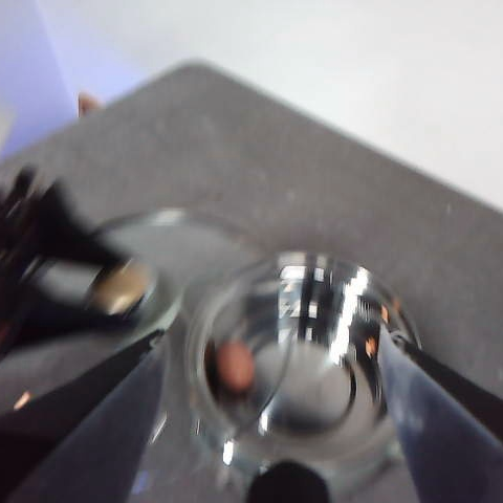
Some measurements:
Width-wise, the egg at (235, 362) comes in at 0.039 metres.
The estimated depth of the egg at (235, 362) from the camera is 0.496 metres.
